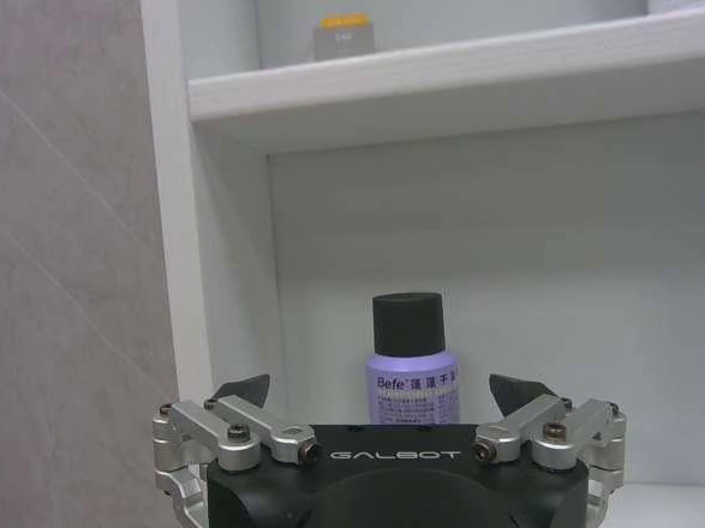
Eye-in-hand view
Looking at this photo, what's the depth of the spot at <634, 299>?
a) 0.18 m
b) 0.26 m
b

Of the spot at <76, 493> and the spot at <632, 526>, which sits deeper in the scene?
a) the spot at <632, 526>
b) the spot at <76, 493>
b

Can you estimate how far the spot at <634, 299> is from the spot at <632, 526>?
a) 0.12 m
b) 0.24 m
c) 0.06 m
a

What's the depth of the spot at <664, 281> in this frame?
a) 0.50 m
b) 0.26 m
b

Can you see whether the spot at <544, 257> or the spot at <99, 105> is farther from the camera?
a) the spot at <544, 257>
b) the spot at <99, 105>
b

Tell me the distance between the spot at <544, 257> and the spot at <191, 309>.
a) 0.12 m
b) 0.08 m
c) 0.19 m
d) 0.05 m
c

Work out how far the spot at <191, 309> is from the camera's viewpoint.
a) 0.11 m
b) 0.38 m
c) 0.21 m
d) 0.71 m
c

